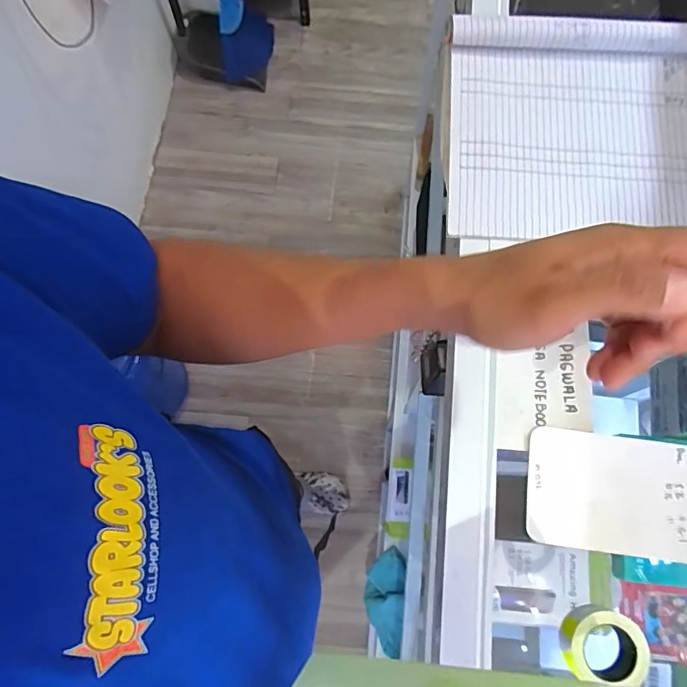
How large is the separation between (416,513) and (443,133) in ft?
2.039

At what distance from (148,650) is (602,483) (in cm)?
31.7

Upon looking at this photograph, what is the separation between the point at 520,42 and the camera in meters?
0.452

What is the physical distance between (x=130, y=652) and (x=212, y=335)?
9.09 inches

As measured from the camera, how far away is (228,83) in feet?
5.857

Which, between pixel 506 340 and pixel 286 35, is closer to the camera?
pixel 506 340

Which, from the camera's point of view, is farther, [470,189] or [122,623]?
[470,189]

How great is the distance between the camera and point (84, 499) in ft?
0.574

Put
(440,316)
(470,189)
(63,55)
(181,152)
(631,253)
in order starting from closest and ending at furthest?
(631,253) < (440,316) < (470,189) < (63,55) < (181,152)

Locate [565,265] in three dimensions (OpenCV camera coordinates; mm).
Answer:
(102, -34, 216)

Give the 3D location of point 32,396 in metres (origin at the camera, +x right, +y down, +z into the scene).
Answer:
(-0.116, 0.021, 0.179)

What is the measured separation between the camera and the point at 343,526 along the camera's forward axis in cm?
133.3

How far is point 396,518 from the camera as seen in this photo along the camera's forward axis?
1.012 m

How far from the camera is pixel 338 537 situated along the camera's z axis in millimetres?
1324

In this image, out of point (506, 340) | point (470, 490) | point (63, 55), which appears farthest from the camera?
point (63, 55)

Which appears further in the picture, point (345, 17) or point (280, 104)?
point (345, 17)

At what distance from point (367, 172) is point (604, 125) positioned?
4.420 feet

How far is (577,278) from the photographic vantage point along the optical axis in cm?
20.9

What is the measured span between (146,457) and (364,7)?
223.5 centimetres

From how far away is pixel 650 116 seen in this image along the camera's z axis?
436 mm

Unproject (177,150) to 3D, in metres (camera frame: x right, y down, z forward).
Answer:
(-0.559, -0.640, 1.696)

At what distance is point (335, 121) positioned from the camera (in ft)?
5.848

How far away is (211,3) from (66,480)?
6.222ft
